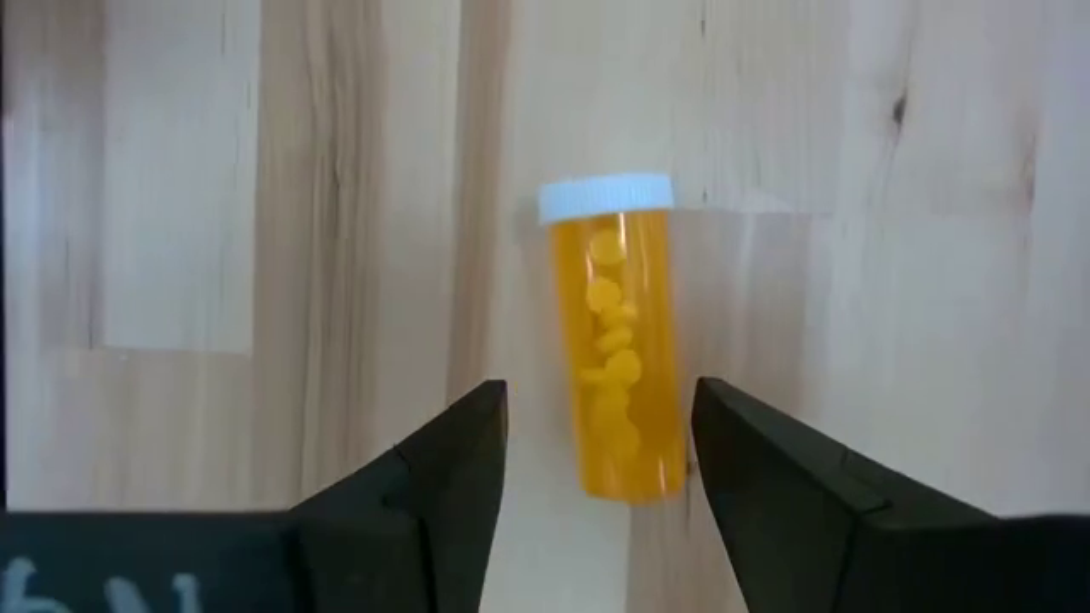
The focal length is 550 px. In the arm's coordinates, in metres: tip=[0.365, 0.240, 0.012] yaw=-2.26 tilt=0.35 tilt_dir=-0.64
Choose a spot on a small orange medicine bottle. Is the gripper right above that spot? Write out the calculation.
Small orange medicine bottle: pixel (615, 348)
Spot straight below the gripper: (605, 401)
Error right in the picture ~ 0.002 m
Error up in the picture ~ 0.010 m
Picture right, in the arm's axes = (cos(yaw), sin(yaw)) = (cos(-2.26), sin(-2.26)) = (-0.636, -0.772)
Picture up, in the arm's axes = (-sin(yaw), cos(yaw)) = (0.772, -0.636)
Move = error right * picture right + error up * picture up = 0.002 * (-0.636, -0.772) + 0.010 * (0.772, -0.636) = (0.006, -0.008) m
New position = tip + move = (0.365, 0.240) + (0.006, -0.008) = (0.371, 0.232) m
Distance to move = sqrt(0.006**2 + (-0.008)**2) = 0.010 m
Lined up (within 0.02 m)? 0.010 < 0.02, so yes
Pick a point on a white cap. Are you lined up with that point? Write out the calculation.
White cap: pixel (607, 198)
Spot straight below the gripper: (605, 401)
Error right in the picture ~ 0.000 m
Error up in the picture ~ 0.040 m
Picture right, in the arm's axes = (cos(yaw), sin(yaw)) = (cos(-2.26), sin(-2.26)) = (-0.636, -0.772)
Picture up, in the arm's axes = (-sin(yaw), cos(yaw)) = (0.772, -0.636)
Move = error right * picture right + error up * picture up = 0.000 * (-0.636, -0.772) + 0.040 * (0.772, -0.636) = (0.031, -0.025) m
New position = tip + move = (0.365, 0.240) + (0.031, -0.025) = (0.396, 0.215) m
Distance to move = sqrt(0.031**2 + (-0.025)**2) = 0.040 m
Lined up (within 0.02 m)? 0.040 >= 0.02, so no
